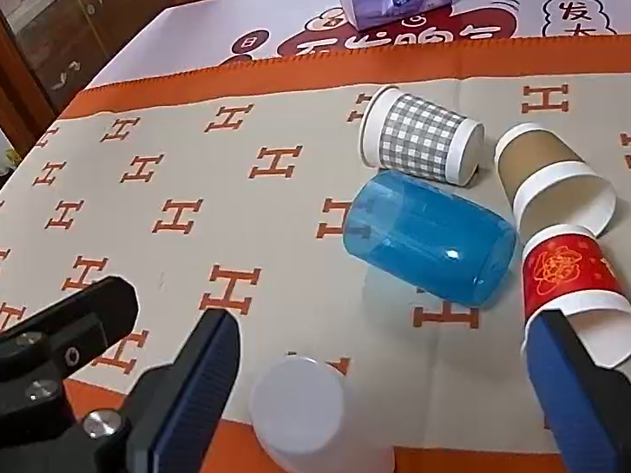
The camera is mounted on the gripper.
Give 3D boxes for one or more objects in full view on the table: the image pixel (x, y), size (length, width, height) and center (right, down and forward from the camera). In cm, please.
1. blue transparent cup: [446, 245], [10.6, 5.8, 6.1], [7.8, 1.0, 35.2] cm

